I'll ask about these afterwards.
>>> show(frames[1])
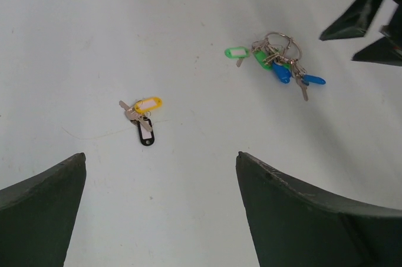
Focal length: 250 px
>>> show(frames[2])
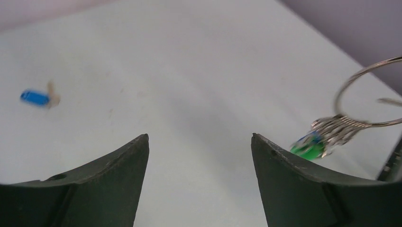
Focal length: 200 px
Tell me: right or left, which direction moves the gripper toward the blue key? left
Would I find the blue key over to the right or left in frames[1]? right
